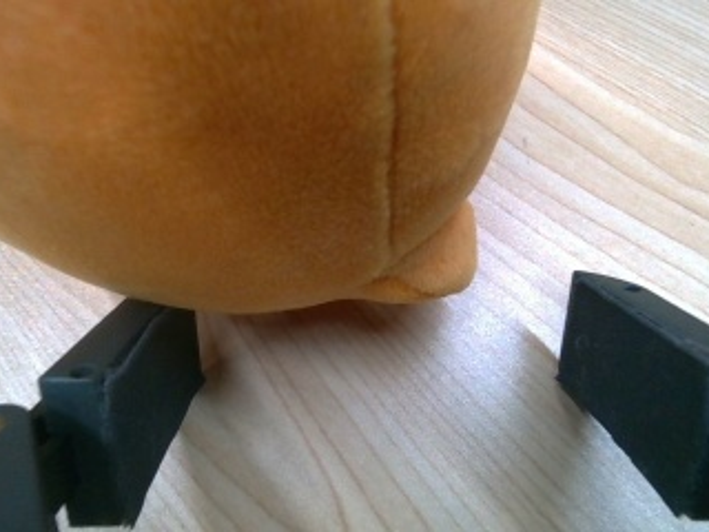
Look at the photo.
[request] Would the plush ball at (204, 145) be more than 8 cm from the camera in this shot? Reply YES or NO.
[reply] NO.
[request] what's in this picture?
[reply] a rounded orange-brown plush thing sits on a light wood-grain surface, with two dark gripper fingers in front of it.
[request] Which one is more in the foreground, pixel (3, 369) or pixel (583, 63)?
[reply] Pixel (3, 369).
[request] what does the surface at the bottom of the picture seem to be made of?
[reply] light wood or wood-look laminate
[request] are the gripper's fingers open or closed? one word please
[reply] open
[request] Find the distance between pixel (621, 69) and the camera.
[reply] 15 cm.
